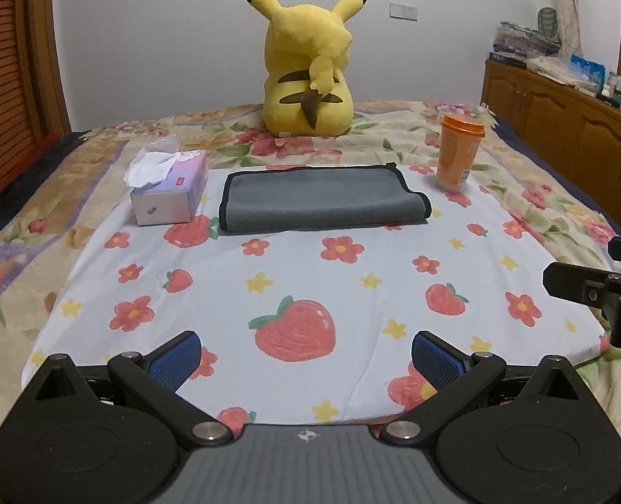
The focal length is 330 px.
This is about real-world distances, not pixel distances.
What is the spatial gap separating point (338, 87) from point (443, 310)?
656mm

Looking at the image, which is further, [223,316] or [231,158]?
[231,158]

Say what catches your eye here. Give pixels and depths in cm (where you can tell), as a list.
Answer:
- floral bedspread (6, 271)
- yellow Pikachu plush (310, 64): 67.6 cm
- white strawberry-print cloth (306, 288): 35.5 cm
- tissue box (171, 194): 42.3 cm
- wooden cabinet (570, 130): 107.5 cm
- orange lidded cup (458, 152): 50.5 cm

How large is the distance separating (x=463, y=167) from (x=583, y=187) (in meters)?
1.102

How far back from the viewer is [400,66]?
162.0 cm

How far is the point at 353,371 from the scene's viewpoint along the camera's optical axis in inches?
10.74

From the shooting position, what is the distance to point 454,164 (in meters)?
0.522

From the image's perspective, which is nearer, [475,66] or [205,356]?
[205,356]

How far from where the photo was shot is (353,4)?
2.346ft

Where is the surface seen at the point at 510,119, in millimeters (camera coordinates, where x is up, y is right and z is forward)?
(767, 1147, 1513)

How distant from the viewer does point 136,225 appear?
0.443 metres

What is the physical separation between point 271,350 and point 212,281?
0.117 m

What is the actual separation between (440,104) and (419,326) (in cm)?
106.8

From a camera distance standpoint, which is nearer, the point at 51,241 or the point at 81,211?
the point at 51,241

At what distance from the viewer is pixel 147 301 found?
328mm

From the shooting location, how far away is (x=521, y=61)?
1.306 metres

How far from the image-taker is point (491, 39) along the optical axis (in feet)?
4.872

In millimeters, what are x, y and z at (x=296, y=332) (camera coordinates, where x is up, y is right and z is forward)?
(-77, -13, 306)
